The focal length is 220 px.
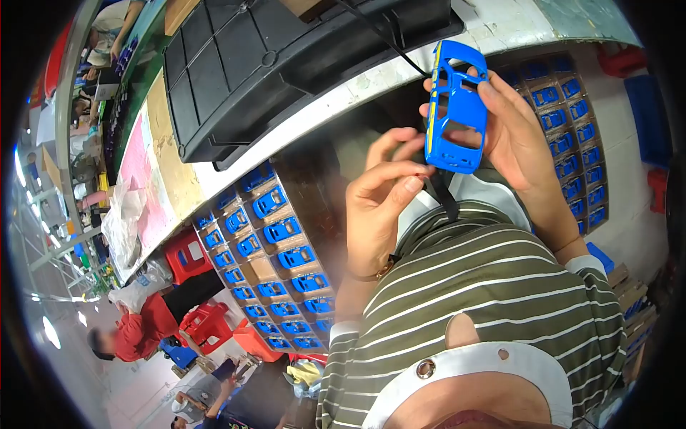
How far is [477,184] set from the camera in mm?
356

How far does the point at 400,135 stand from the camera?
0.201m

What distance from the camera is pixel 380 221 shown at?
0.194 m

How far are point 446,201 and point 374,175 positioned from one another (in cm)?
21.0

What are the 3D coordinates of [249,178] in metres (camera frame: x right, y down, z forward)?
(-0.256, -0.078, 0.528)

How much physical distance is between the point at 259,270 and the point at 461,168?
2.227 ft

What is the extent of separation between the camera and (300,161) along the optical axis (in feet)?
1.851

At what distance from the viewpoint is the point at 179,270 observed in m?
1.117

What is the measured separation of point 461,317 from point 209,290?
66.81 inches

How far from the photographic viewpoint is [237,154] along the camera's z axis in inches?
12.46

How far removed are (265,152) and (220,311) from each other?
6.877 ft

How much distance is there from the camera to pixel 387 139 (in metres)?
0.209

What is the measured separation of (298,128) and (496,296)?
30.8 centimetres

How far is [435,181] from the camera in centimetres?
39.7

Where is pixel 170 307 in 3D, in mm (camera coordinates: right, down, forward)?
(-1187, 664, 986)

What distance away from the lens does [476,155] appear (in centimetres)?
15.2

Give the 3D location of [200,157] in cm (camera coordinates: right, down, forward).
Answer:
(-23.3, -8.0, 28.3)

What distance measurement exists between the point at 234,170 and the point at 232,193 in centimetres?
23.7
